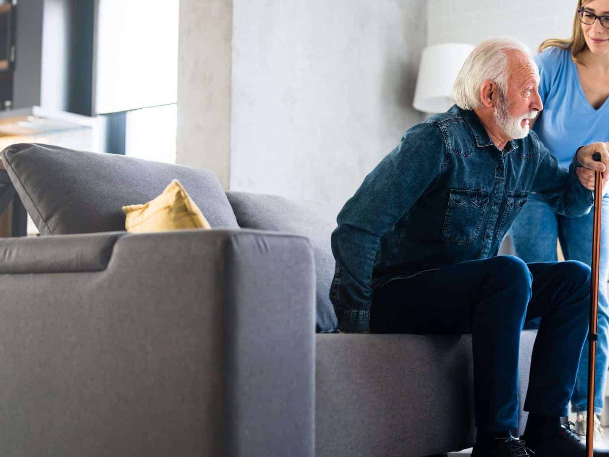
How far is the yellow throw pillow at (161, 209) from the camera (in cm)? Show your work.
Opposite edges: (124, 228), (208, 222)
Physical size ≈ 17.0 cm
Size in pixels = sqrt((208 - 124)^2 + (228 - 222)^2) = 84 px
Focal length ≈ 800 px
Depth = focal length * physical size / size in pixels = 800 * 17.0 / 84 = 161.9 cm
